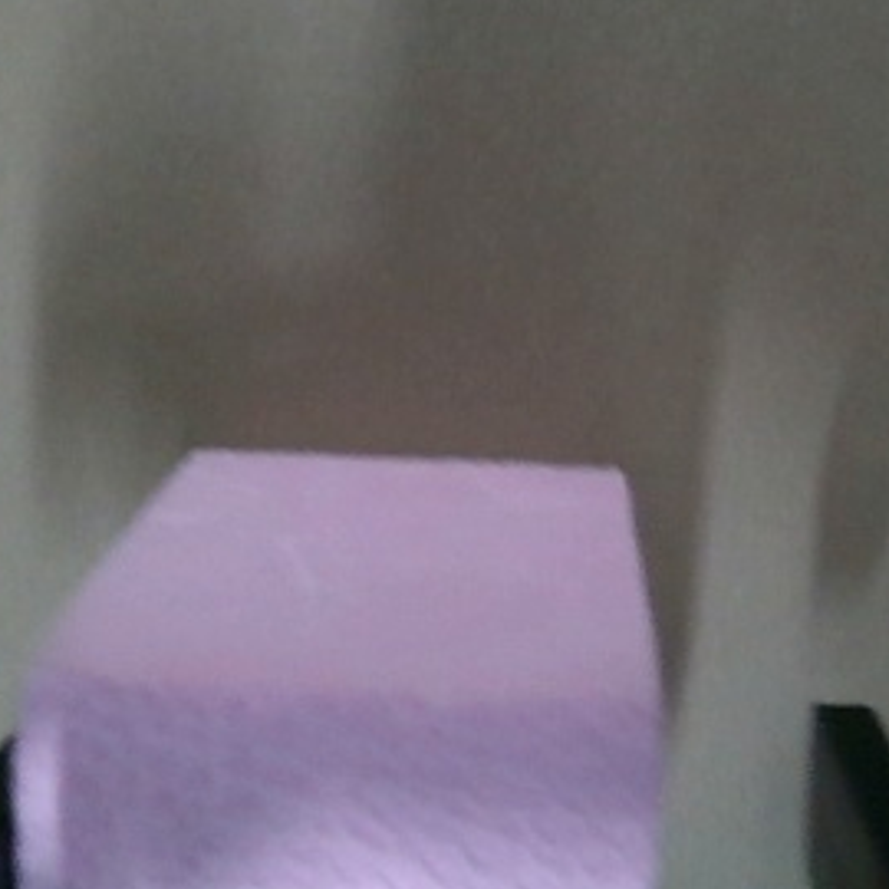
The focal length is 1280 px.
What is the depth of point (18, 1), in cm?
16.8
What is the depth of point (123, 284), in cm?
17.5
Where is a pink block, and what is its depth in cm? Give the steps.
Pixel: (344, 722)
Endpoints: (18, 760), (660, 760)
Size in pixels = 660 - 18 = 642 px
Real size ≈ 6.0 cm
Depth = focal length × real size / size in pixels = 1280 × 6.0 / 642 = 12.0 cm
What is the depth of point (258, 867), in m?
0.118
